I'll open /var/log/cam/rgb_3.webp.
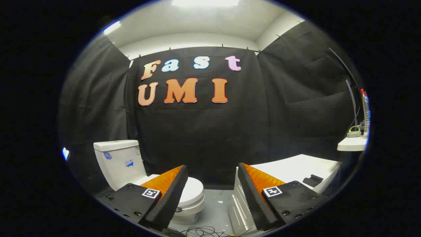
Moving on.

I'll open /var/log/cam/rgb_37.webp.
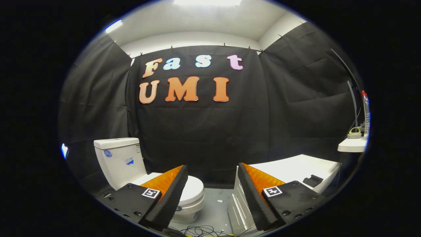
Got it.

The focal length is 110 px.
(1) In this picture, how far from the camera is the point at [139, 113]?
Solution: 1134 millimetres
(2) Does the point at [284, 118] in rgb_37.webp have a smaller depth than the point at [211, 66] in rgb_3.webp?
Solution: Yes
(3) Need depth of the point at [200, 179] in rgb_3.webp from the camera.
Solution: 1059 millimetres
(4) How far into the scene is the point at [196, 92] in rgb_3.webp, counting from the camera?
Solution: 1129 millimetres
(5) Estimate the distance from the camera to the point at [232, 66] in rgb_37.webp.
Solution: 1134 millimetres
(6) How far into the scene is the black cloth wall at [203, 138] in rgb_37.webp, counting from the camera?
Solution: 1094 millimetres
